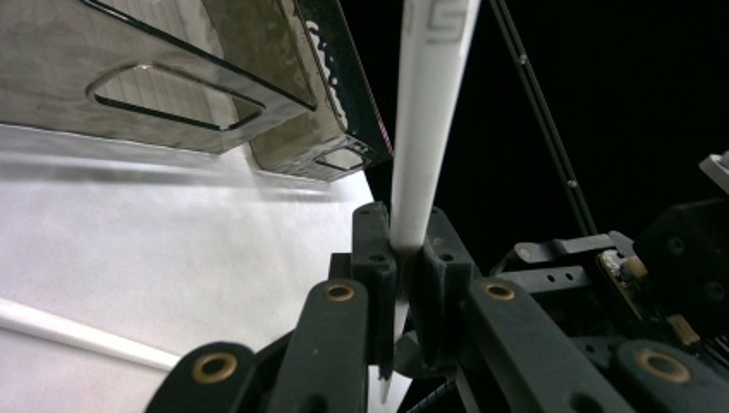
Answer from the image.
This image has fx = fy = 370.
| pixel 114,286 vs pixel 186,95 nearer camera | pixel 114,286 |
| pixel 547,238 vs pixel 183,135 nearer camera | pixel 183,135 |
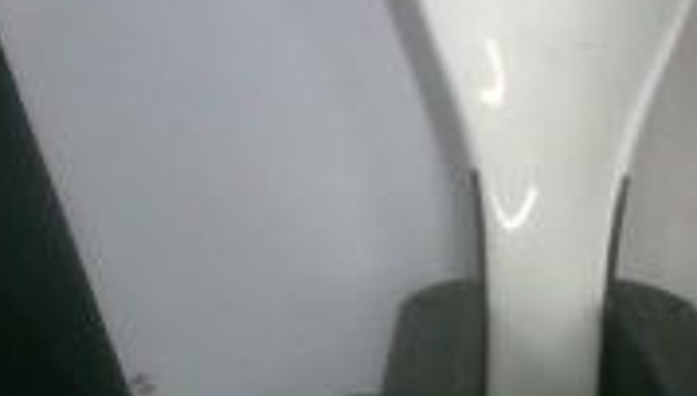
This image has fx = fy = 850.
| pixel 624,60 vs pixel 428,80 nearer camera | pixel 624,60 |
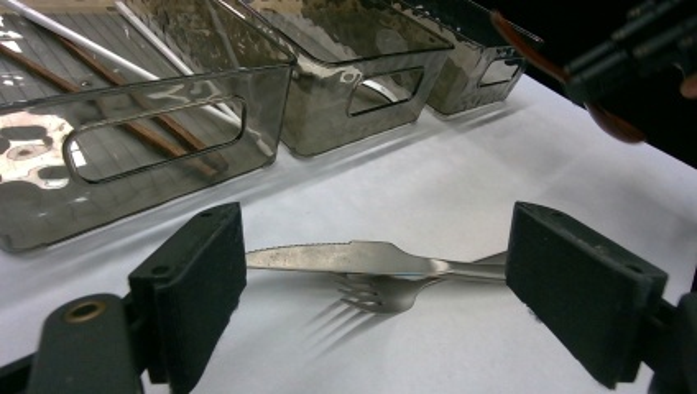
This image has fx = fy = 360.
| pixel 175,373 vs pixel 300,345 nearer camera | pixel 175,373 |
